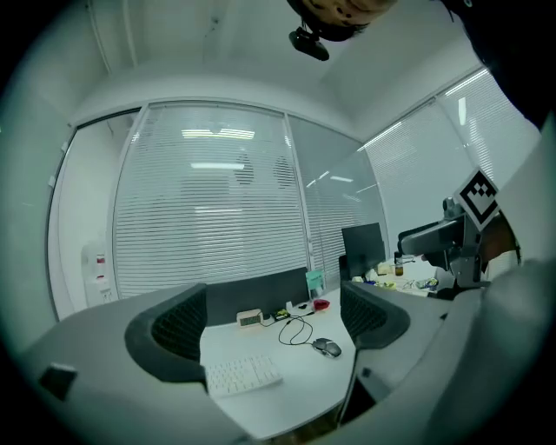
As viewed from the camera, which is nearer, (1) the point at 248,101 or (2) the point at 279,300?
(2) the point at 279,300

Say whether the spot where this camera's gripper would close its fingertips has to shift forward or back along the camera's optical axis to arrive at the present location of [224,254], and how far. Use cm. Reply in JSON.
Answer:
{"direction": "forward", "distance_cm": 66.7}

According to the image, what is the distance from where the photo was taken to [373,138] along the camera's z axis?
158.0 centimetres

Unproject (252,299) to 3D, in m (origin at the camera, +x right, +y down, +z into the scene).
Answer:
(-0.153, 0.471, 0.711)

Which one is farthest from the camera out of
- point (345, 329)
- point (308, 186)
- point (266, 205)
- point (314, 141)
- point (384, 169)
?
point (384, 169)

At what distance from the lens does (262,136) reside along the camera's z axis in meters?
1.083

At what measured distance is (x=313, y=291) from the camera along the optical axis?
85.5 centimetres

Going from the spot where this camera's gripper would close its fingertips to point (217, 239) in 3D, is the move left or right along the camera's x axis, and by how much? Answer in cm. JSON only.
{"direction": "left", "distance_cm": 38.8}

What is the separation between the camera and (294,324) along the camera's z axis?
63.0 cm

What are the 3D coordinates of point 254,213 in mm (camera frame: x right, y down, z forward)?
(-160, -53, 907)

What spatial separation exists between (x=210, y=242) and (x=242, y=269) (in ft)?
0.868

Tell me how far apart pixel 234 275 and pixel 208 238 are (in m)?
0.285

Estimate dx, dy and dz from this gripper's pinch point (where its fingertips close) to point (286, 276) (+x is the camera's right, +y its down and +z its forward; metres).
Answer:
(0.047, 0.311, 0.706)

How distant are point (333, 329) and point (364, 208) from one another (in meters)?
1.333

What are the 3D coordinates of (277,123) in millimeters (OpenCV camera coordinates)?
(-3, -1013, 1184)

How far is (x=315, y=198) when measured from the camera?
1118mm

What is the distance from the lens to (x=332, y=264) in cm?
103.4

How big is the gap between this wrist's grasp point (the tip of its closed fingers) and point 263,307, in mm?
781

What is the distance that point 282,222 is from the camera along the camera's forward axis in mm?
968

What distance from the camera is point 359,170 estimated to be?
1.513m

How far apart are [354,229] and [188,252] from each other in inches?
48.98

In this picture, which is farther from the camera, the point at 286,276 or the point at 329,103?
the point at 329,103

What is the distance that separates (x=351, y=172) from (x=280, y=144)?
93.2 centimetres

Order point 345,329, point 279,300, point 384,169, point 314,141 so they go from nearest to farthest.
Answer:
point 345,329
point 279,300
point 314,141
point 384,169

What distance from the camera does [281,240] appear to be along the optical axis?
933 mm

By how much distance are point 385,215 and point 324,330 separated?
1796mm

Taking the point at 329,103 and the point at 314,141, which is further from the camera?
the point at 329,103
